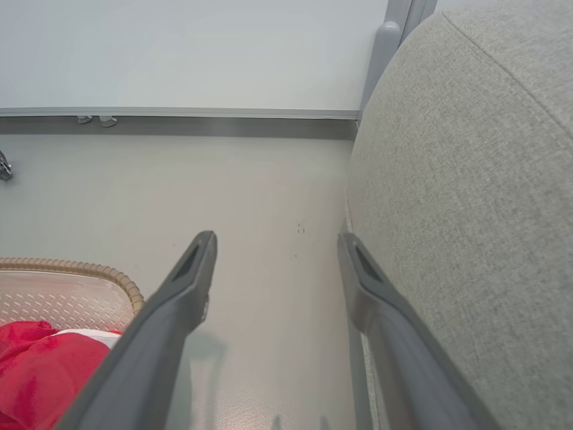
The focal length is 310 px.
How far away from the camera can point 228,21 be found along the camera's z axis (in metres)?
0.494

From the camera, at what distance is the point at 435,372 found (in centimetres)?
6.2

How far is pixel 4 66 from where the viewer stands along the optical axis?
532mm

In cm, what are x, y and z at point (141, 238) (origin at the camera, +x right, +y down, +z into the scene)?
(-23.6, 3.8, 47.9)

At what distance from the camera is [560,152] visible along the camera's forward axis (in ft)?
0.430

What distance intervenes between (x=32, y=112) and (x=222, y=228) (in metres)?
0.519

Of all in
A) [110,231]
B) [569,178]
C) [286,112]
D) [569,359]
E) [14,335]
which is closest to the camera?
[569,359]

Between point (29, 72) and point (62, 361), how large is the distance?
1.906ft

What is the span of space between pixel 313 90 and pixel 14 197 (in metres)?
0.608

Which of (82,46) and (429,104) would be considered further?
(82,46)

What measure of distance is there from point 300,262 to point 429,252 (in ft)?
0.971

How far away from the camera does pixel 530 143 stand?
0.468 ft

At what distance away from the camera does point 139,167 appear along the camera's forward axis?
59.0 cm

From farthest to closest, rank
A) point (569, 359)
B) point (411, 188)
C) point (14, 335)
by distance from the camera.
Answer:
point (14, 335)
point (411, 188)
point (569, 359)

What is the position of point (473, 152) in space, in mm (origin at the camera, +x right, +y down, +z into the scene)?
(98, -33, 164)

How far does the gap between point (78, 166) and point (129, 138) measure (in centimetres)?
12.3

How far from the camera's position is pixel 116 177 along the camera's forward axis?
1.876 ft

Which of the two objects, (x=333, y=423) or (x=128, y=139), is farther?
(x=128, y=139)

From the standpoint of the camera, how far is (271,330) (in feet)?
1.291

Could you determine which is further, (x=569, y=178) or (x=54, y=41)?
(x=54, y=41)

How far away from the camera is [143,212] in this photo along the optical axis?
20.24 inches

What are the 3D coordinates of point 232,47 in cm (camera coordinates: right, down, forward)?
(-9.4, -29.4, 52.4)
